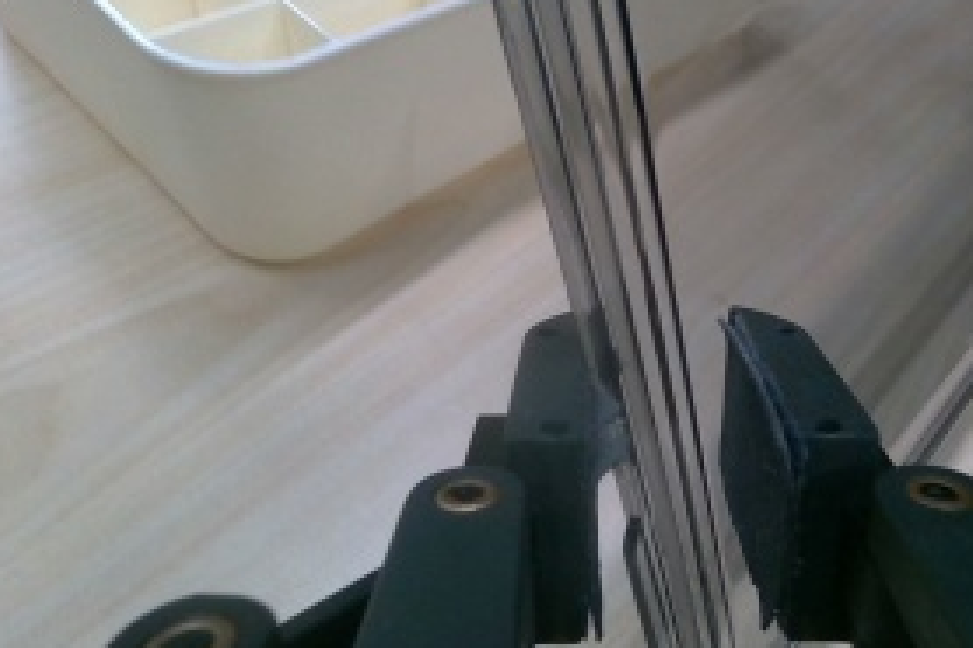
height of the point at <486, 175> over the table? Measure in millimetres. Its height is 0 millimeters.
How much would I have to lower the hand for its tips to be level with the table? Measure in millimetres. I'd estimate 103 millimeters.
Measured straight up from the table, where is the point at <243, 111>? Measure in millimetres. It's 67 millimeters up.
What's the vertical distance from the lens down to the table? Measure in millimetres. It's 195 millimeters up.
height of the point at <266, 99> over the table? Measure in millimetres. It's 70 millimeters up.
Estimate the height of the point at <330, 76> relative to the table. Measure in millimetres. Its height is 72 millimeters.
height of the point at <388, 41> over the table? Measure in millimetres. Its height is 75 millimeters.
